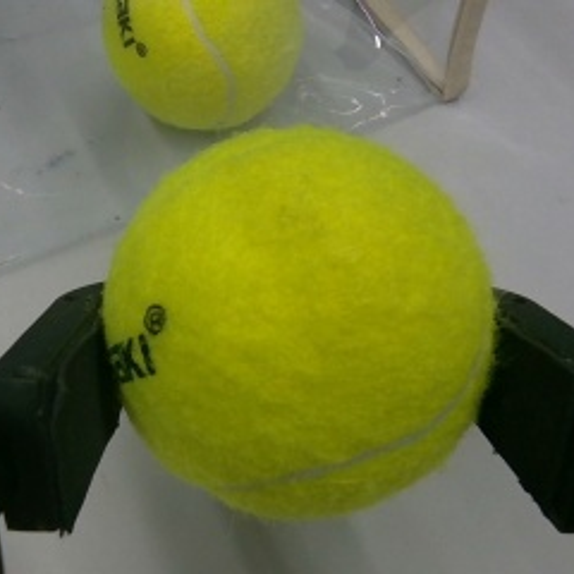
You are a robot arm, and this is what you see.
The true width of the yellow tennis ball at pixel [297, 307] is 5.7cm.
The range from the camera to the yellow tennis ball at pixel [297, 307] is 6.6cm.
